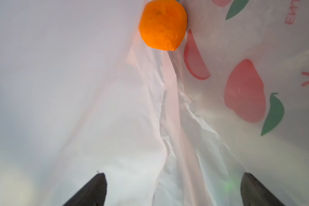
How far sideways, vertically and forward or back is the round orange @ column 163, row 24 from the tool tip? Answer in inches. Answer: Left: 0.3 in / up: 2.8 in / forward: 4.8 in
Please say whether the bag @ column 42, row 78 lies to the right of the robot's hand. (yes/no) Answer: No
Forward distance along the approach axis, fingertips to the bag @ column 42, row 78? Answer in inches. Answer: 11.1 in
